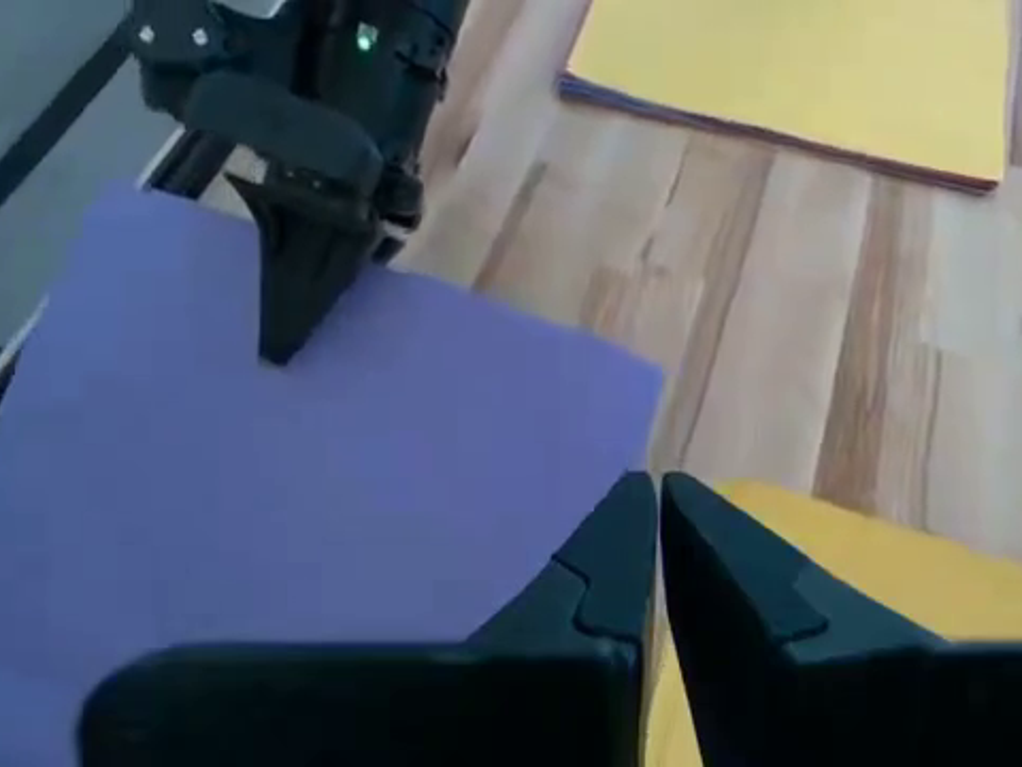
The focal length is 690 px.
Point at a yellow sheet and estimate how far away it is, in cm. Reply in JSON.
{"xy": [861, 75], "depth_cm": 50.1}
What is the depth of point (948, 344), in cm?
41.1
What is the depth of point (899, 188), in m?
0.461
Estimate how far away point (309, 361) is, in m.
0.293
